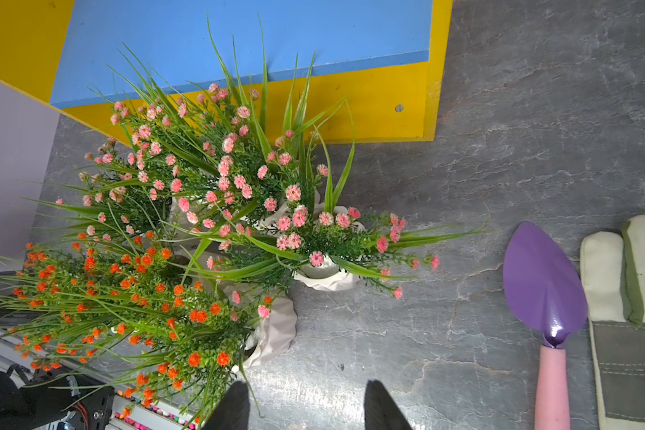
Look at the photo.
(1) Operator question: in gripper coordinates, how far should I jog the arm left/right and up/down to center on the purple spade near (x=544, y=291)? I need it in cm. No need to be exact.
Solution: right 22 centimeters, down 7 centimeters
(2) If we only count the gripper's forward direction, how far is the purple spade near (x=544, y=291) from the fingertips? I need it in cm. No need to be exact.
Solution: 15 centimeters
